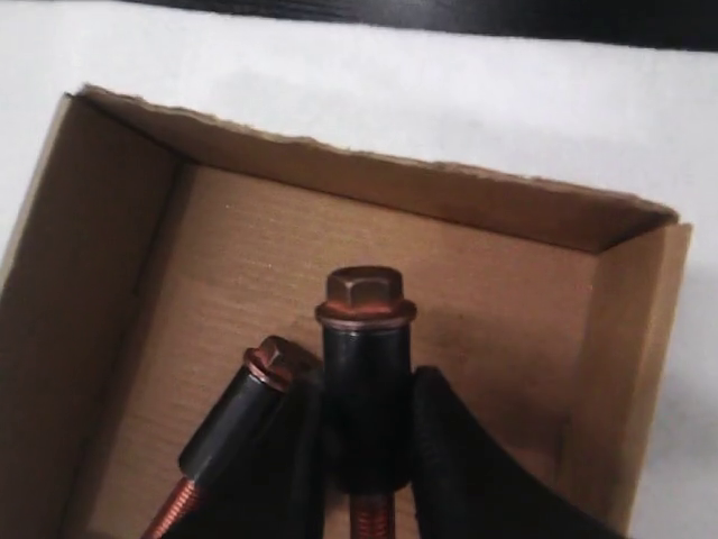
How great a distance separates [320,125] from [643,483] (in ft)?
0.516

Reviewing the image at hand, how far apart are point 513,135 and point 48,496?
0.192 metres

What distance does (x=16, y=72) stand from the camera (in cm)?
23.8

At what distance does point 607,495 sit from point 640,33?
5.84 inches

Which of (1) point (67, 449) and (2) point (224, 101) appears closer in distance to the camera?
(1) point (67, 449)

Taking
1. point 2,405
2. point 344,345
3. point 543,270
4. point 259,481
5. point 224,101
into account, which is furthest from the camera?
point 224,101

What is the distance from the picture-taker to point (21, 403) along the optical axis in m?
0.155

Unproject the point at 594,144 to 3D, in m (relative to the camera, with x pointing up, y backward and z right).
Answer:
(0.035, -0.184, 0.076)

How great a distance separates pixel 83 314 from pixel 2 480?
49 mm

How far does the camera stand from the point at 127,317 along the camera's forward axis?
0.195m

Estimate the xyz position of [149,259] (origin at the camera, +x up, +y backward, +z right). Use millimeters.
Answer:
(-4, -199, -77)

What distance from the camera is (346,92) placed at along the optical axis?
8.08 inches

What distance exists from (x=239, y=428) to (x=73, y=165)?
8.6cm

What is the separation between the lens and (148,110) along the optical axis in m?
0.147

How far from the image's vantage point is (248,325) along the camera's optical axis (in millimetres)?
190

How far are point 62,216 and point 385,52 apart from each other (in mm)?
123

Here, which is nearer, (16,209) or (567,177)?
(567,177)

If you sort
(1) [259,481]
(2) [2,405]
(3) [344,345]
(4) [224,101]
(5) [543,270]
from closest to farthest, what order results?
(1) [259,481]
(3) [344,345]
(2) [2,405]
(5) [543,270]
(4) [224,101]

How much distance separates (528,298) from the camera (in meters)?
0.178

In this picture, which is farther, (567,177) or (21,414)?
(567,177)

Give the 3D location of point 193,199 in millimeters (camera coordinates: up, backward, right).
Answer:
(18, -199, -61)

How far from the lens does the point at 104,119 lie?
15.9 cm

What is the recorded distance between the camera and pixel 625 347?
13.6 centimetres
